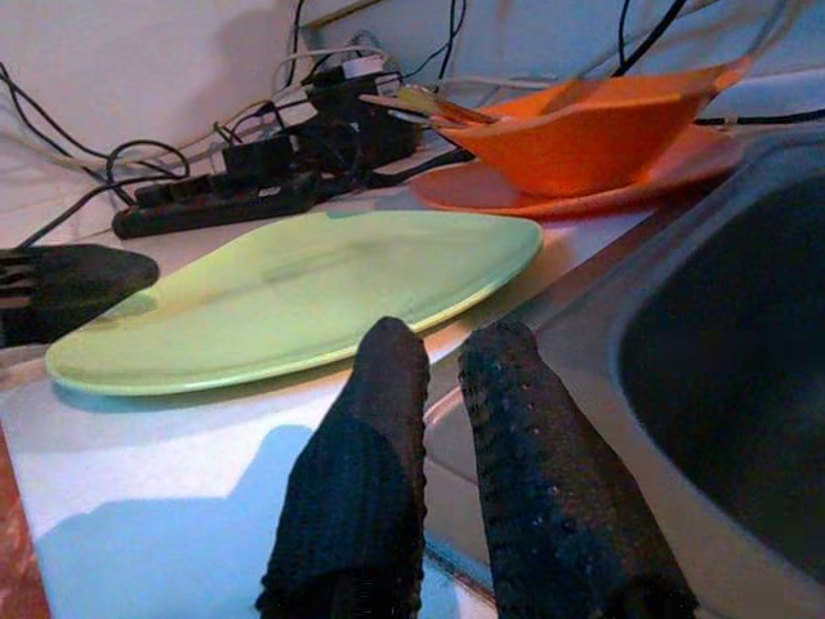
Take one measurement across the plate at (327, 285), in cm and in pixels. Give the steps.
Actual size ≈ 22.9 cm
Opposite edges: (46, 366), (538, 225)
Size in pixels = √((538 - 46)² + (366 - 225)²) = 512 px
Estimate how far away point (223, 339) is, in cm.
23.5
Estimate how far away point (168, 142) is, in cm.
72.1
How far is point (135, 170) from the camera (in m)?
0.68
